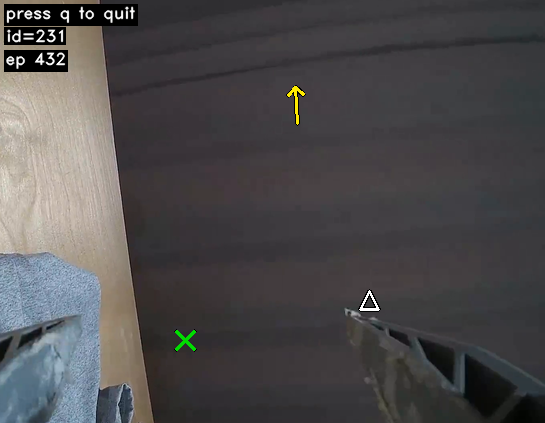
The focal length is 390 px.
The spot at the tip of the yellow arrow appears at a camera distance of 93.2 centimeters.
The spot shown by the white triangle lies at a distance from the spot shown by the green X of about 48.6 centimeters.
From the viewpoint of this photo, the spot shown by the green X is 101.3 centimeters away.
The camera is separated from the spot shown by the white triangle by 97.4 centimeters.
